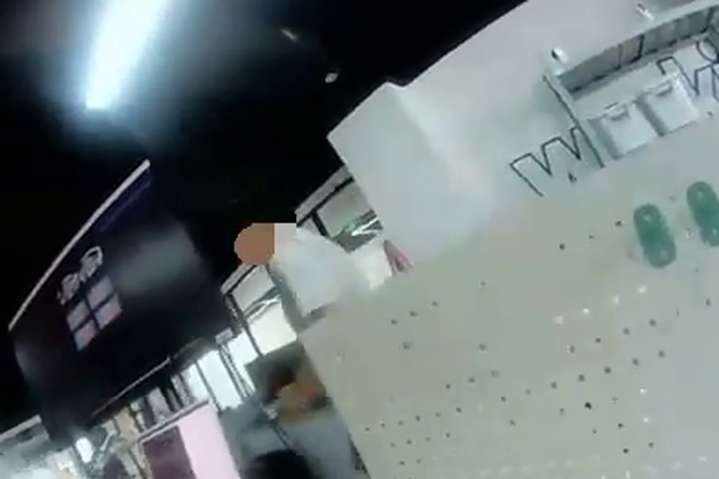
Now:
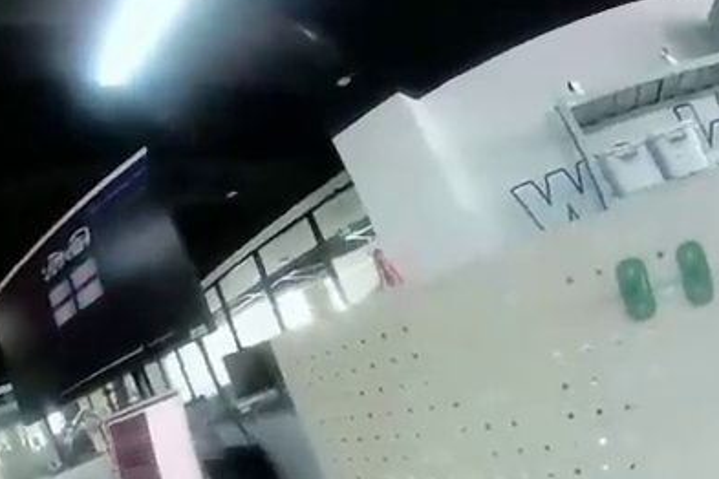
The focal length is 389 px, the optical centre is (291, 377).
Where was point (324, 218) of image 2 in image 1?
[329, 216]
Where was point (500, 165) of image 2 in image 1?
[496, 142]
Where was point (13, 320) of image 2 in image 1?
[34, 349]
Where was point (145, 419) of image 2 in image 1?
[178, 432]
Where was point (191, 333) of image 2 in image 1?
[216, 338]
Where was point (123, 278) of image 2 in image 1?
[140, 292]
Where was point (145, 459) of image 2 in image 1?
[182, 473]
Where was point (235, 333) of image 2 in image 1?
[253, 341]
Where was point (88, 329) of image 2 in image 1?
[110, 348]
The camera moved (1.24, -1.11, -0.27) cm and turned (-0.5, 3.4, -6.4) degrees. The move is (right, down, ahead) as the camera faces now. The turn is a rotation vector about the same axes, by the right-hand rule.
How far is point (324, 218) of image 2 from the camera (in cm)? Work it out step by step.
Same point in image 1: (329, 216)
Lens distortion: too large to triangulate
Depth by eye ≈ 399.7 cm
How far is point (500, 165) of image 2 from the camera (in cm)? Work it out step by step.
Same point in image 1: (496, 142)
Lens distortion: too large to triangulate
Depth by eye ≈ 208.7 cm
